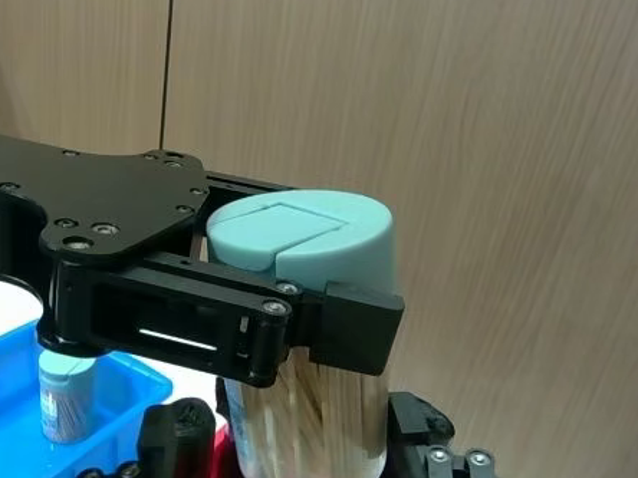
A string stretched from the spot at (529, 177) to the spot at (99, 231) would measure 17.3in.
A string stretched from the spot at (204, 428) to the spot at (187, 10) would measure 17.7in.
Going straight from the spot at (482, 137) to the spot at (16, 109) covers 24.3in.
Comparing how far the spot at (414, 134) and the spot at (16, 109) are from the camera, the farther is the spot at (16, 109).
Between the spot at (187, 10) and the spot at (99, 231), the one that lies farther from the camera is the spot at (187, 10).
Checking the spot at (204, 428) against the spot at (529, 177), the farther from the camera turns out to be the spot at (529, 177).
Seen from the camera, the spot at (482, 137) lies at a depth of 19.9in.
